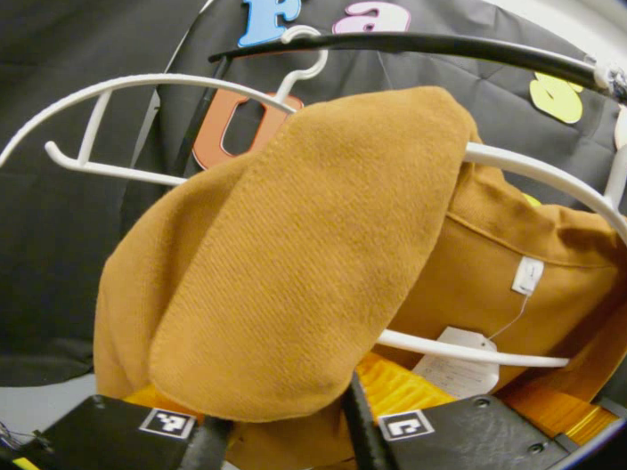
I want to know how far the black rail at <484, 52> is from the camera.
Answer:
roughly 102 millimeters
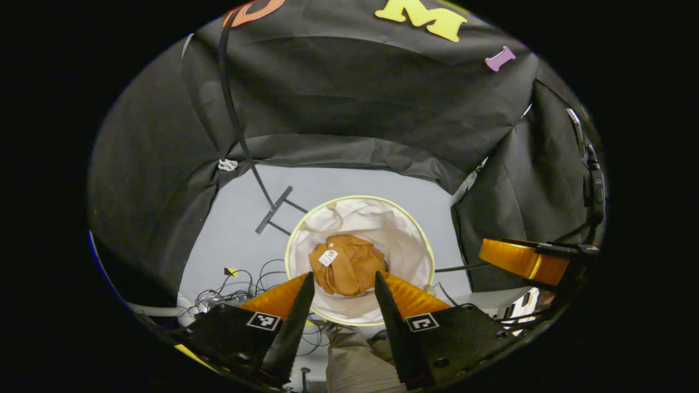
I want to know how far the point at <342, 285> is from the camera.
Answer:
roughly 629 millimeters
